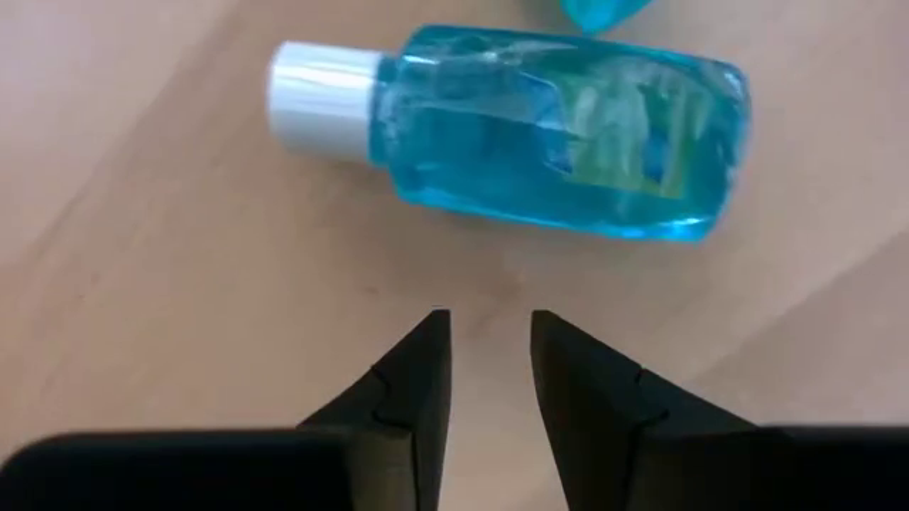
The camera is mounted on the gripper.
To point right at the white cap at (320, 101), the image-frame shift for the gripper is up.
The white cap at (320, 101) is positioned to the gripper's left.
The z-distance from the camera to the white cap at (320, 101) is 93 millimeters.
